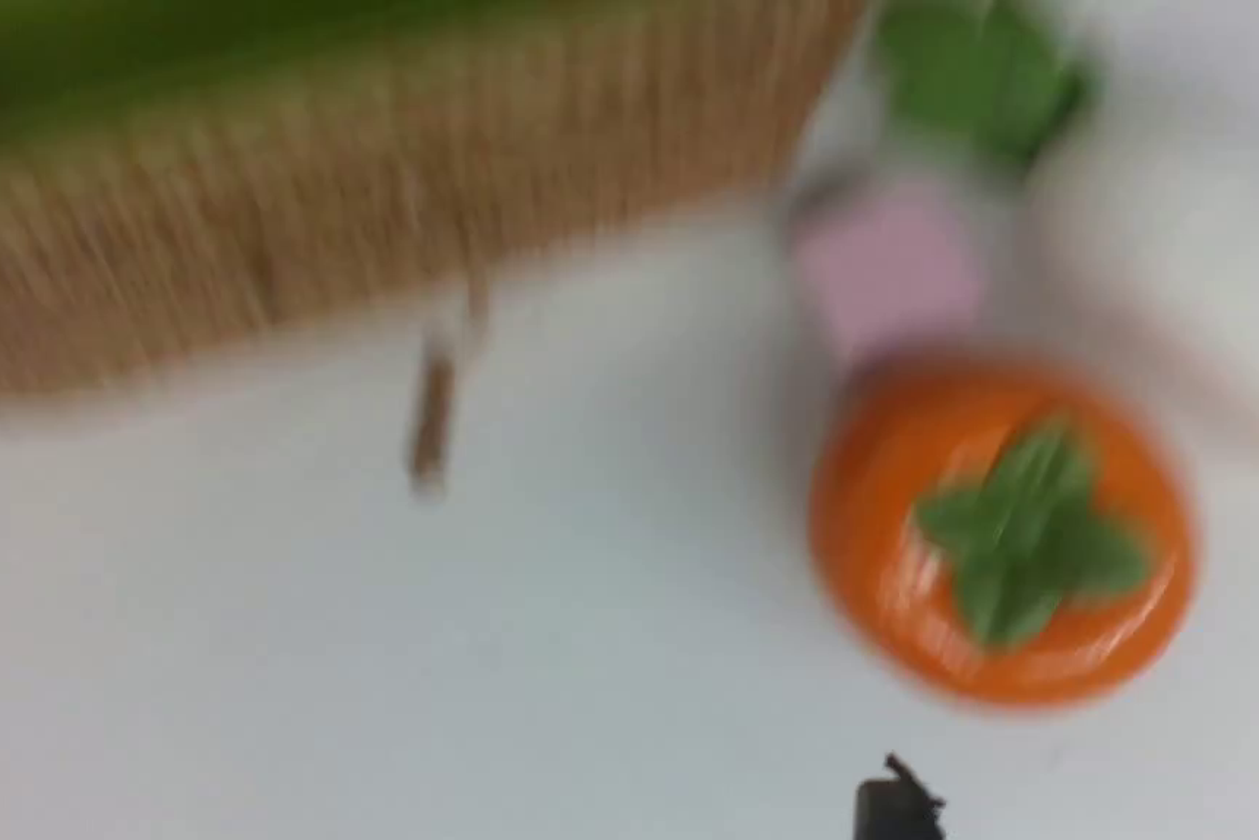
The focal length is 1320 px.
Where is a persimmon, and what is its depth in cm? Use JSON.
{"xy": [1006, 529], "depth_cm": 26.1}
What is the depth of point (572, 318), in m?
0.328
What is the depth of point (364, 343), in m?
0.327
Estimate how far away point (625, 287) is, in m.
0.329
